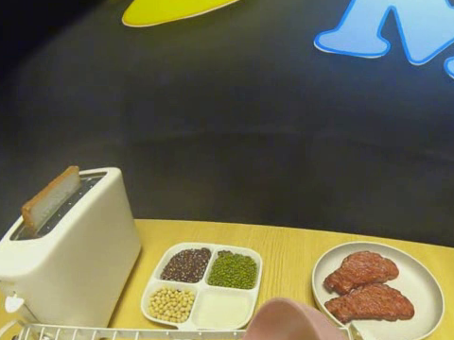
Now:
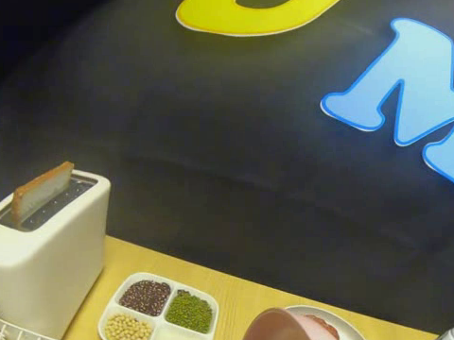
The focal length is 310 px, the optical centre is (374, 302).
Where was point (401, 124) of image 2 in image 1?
[409, 44]
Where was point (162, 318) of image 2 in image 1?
[203, 283]
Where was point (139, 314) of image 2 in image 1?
[181, 283]
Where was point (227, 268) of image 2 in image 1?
[271, 221]
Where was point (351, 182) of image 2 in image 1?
[375, 108]
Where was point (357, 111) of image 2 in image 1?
[357, 42]
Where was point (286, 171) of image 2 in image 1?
[301, 111]
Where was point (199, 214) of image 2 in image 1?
[225, 175]
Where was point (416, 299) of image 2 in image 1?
out of view
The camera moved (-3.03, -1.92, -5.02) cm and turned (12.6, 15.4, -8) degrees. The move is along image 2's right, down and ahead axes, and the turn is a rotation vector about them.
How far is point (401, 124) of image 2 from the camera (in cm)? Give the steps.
In image 1: (409, 44)
Lens distortion: too large to triangulate
Depth by eye ≈ 44.6 cm
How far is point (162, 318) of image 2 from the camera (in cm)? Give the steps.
In image 1: (203, 283)
Lens distortion: too large to triangulate
Depth by eye ≈ 35.4 cm
